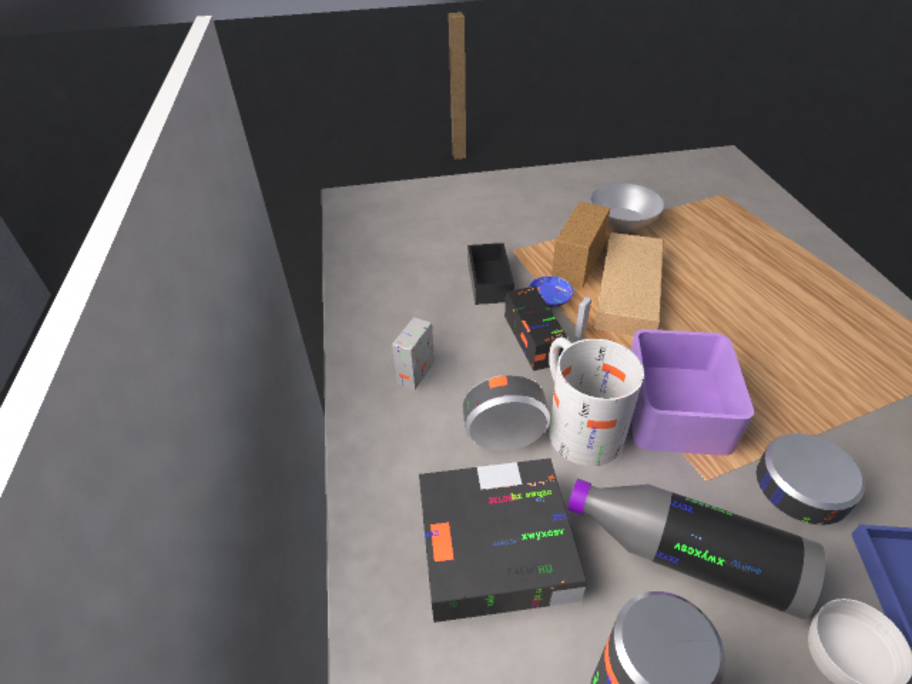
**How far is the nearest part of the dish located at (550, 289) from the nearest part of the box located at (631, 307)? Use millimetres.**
34

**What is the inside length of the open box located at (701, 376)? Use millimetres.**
111

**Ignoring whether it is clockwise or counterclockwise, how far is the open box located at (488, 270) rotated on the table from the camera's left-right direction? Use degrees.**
85

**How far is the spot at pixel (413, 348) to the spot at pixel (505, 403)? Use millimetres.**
133

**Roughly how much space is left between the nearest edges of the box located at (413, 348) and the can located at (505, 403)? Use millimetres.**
81

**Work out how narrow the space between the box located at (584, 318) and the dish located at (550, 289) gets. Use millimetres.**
41

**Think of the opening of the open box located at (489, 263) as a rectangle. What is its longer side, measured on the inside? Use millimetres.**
87

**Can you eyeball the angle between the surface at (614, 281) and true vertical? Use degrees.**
90

